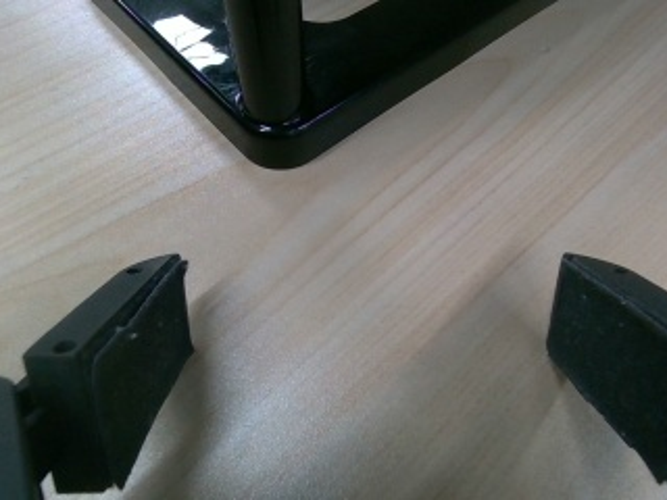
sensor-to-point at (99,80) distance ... 14 centimetres
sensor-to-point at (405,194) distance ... 12 centimetres
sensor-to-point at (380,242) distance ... 11 centimetres
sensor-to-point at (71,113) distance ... 13 centimetres
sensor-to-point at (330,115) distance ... 12 centimetres
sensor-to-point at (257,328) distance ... 10 centimetres
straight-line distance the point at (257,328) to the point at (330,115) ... 6 centimetres
